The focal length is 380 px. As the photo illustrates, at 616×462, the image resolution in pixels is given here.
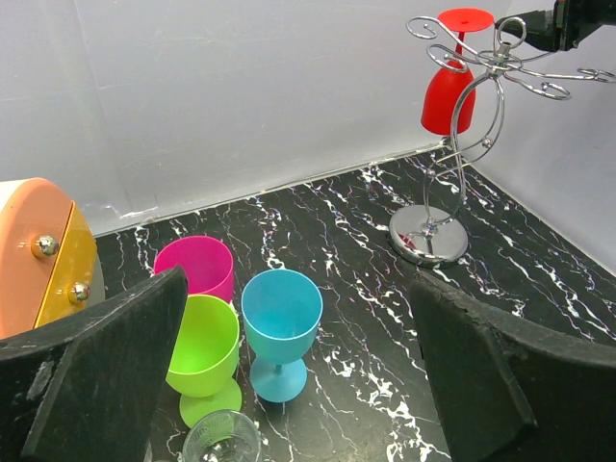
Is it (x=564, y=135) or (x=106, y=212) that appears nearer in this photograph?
(x=106, y=212)

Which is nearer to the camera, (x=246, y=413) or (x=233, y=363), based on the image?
(x=233, y=363)

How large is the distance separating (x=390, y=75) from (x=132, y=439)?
31.11 inches

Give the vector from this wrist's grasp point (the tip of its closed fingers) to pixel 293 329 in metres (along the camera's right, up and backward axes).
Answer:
(-0.008, -0.093, -0.290)

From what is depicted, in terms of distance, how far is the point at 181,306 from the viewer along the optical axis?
14.6cm

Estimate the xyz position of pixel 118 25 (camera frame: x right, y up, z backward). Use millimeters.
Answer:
(-242, 276, -495)

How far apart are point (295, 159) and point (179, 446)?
1.787 feet

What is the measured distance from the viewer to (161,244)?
0.636m

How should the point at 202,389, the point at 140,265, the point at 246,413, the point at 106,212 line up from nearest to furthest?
the point at 202,389 → the point at 246,413 → the point at 140,265 → the point at 106,212

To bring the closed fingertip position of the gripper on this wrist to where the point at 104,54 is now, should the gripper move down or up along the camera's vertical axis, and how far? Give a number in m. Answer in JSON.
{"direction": "up", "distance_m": 0.262}

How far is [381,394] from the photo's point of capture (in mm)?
483

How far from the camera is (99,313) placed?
0.321ft

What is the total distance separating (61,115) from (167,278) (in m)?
0.526

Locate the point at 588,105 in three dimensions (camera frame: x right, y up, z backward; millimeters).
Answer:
(515, 229, -667)

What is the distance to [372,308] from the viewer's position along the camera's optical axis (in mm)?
575

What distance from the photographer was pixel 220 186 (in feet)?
2.390

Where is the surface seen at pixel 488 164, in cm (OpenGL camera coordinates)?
(44.5, 16.5, -89.1)

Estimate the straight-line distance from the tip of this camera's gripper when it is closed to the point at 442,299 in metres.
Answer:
0.056

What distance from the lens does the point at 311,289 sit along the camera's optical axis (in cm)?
39.6

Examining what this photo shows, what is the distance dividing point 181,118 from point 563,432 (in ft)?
2.100

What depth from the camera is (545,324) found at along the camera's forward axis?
0.574m

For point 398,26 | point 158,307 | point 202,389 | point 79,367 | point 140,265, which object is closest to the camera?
point 79,367

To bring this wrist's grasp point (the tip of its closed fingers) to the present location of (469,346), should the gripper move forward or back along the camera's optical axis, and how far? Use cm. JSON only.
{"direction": "back", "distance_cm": 5.2}

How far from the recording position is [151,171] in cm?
64.7

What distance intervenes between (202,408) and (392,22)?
70.3cm

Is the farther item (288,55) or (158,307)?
(288,55)

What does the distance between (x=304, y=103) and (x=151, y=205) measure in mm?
340
